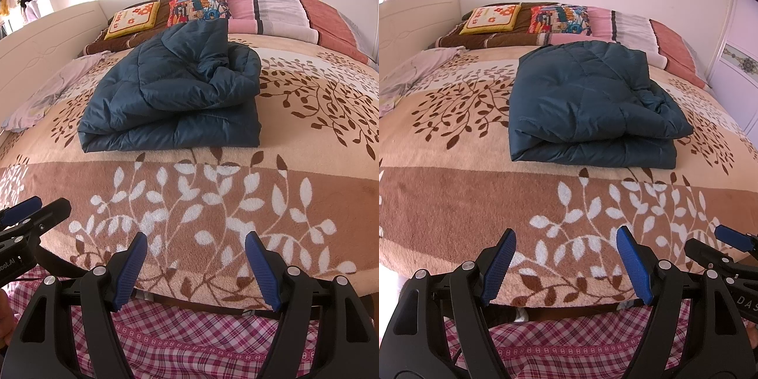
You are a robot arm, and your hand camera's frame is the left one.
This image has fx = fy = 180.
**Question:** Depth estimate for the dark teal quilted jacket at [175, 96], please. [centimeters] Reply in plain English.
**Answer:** Looking through the camera, the dark teal quilted jacket at [175, 96] is about 17.9 centimeters away.

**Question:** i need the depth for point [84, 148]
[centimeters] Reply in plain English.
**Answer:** In camera coordinates, point [84, 148] has a depth of 24.7 centimeters.

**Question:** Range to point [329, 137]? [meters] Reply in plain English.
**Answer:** Point [329, 137] is at a depth of 0.221 meters.

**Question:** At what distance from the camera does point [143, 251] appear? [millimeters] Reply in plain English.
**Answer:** The camera sees point [143, 251] at a depth of 108 millimeters.

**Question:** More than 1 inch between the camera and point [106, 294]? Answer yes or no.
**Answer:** yes

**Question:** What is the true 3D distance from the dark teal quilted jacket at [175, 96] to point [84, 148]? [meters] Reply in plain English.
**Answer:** In the real scene, the dark teal quilted jacket at [175, 96] and point [84, 148] are separated by 0.170 meters, point to point.

